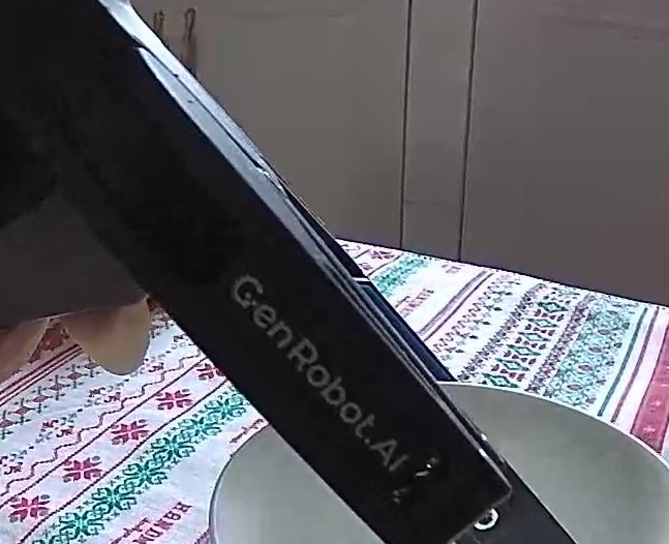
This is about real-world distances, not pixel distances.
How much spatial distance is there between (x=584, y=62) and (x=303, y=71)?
38.7 centimetres

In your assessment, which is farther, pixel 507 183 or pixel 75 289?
pixel 507 183

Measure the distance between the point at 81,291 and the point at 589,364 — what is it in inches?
10.63

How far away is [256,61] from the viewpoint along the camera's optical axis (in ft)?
3.621

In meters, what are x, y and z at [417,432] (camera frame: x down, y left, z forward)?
(0.022, -0.011, 0.104)

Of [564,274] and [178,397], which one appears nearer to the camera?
[178,397]

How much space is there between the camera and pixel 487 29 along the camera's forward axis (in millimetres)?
951

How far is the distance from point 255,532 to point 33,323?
66 millimetres

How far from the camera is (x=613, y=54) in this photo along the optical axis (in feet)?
2.922

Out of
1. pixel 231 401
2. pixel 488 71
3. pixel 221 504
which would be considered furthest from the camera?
pixel 488 71

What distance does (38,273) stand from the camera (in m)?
0.135

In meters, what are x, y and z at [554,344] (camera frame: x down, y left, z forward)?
(0.034, -0.108, 0.368)

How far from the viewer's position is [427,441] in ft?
0.343

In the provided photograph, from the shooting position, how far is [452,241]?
1065 millimetres

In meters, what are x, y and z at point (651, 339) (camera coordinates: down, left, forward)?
(0.031, -0.161, 0.369)

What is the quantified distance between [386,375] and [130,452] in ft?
0.681

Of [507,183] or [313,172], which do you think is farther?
[313,172]

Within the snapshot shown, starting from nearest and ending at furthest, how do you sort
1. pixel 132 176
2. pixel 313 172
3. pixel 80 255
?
pixel 132 176 → pixel 80 255 → pixel 313 172

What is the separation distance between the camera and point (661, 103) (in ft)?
2.897

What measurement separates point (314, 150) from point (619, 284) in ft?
1.527

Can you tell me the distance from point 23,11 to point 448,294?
1.130 ft

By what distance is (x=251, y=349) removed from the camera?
3.93 inches

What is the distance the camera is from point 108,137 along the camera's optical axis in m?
0.098
